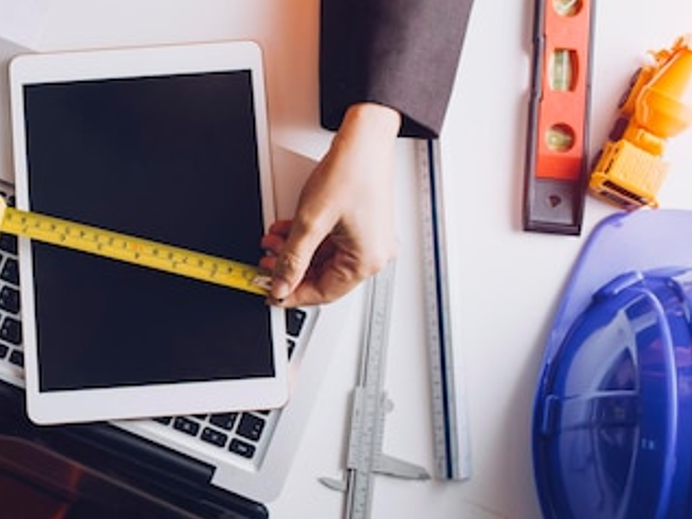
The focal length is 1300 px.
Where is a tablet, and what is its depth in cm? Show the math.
Position in the image: (149, 190)
Endpoints: (136, 51), (153, 413)
Size in pixels = sqrt((153 - 136)**2 + (413 - 51)**2) = 362 px
Real size ~ 24.2 cm
Distance = focal length * real size / size in pixels = 1300 * 24.2 / 362 = 86.9 cm
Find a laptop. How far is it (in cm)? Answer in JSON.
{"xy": [1, 278], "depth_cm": 87.4}
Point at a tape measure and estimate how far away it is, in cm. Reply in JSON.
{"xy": [3, 219], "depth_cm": 85.6}
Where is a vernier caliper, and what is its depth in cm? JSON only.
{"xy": [370, 448], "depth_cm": 88.0}
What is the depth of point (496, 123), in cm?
90.2
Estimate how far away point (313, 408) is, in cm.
87.3
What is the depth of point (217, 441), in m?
0.863
